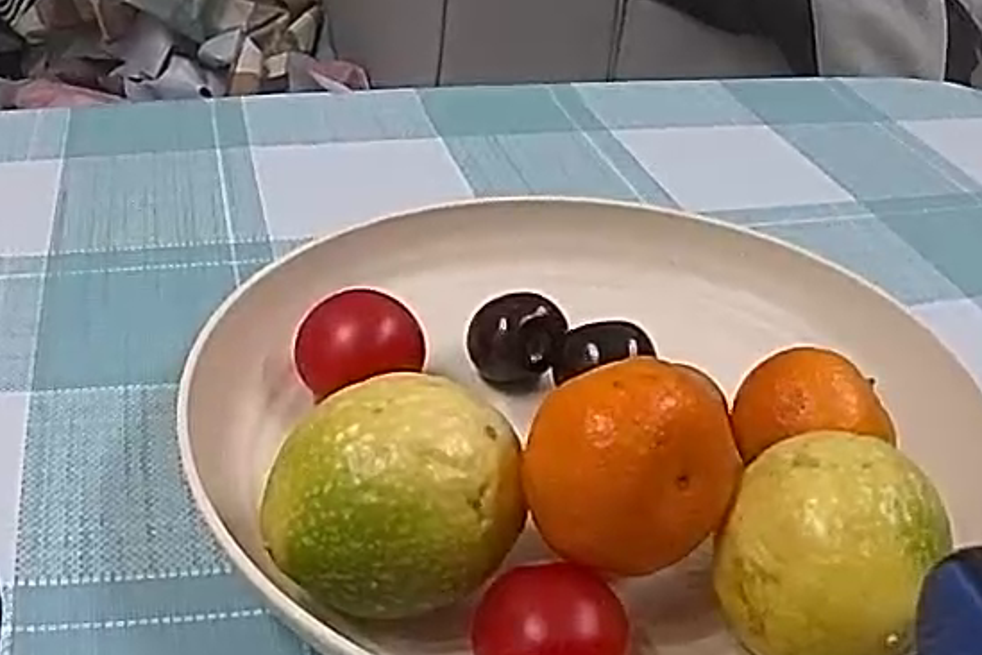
the large orange seen at (628, 448) physical width - 4.0 cm
the smaller orange seen at (798, 391) depth estimate - 23.1 cm
the large orange seen at (628, 448) compared to the cream plate, nearer - the large orange
